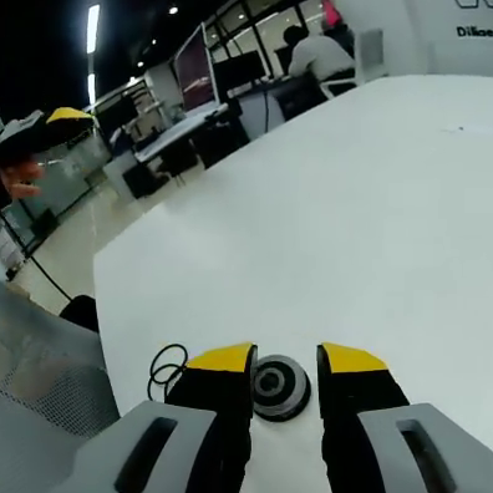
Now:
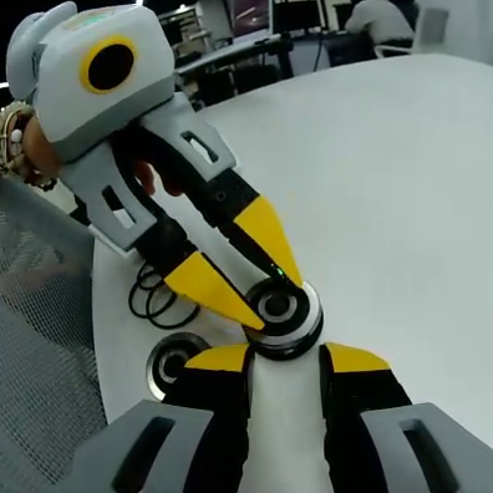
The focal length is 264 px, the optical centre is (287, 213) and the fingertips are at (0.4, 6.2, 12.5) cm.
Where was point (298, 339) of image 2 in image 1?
[289, 409]
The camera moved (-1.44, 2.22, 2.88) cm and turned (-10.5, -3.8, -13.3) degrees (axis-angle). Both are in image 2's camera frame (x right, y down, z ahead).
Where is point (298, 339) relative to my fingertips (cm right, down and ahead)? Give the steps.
Same point in image 1: (289, 409)
Lens distortion: too large to triangulate
Estimated depth ~ 11.4 cm
Right of the camera ~ 0.5 cm
Down from the camera ~ 5.9 cm
From the fingertips = (right, down, depth) - fingertips = (0.5, 5.9, 11.4) - (0.4, 6.2, 12.5) = (0.1, -0.3, -1.1) cm
Between the fingers? yes
